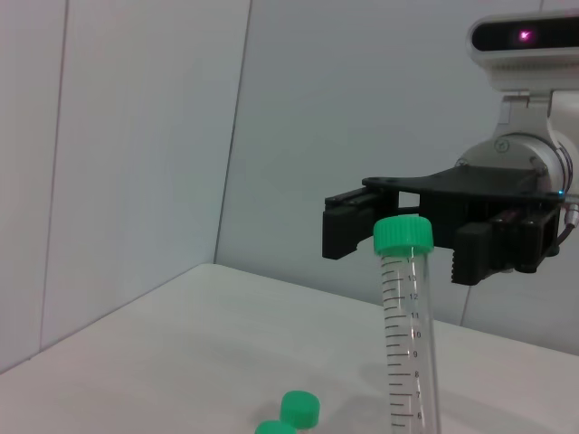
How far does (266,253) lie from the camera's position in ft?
2.819

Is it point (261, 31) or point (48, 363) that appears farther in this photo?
point (261, 31)

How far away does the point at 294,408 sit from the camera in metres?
0.294

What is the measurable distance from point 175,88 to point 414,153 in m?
0.340

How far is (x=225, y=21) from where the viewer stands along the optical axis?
737mm

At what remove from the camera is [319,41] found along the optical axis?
0.785m

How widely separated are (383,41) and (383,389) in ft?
1.520

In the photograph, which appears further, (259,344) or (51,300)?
(259,344)

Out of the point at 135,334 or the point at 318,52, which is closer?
the point at 135,334

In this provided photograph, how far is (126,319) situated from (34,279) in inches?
5.75

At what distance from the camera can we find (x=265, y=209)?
84.8 cm

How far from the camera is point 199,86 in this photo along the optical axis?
2.306 feet

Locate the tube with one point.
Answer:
(408, 325)

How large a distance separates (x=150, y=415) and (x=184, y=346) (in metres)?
0.128

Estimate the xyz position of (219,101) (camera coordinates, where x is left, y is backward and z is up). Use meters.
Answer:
(0.089, -0.769, 0.165)

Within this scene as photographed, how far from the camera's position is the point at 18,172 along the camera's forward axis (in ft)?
1.448

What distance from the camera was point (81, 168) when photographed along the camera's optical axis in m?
0.517

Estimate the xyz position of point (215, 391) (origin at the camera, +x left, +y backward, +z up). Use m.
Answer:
(0.062, -0.504, -0.157)
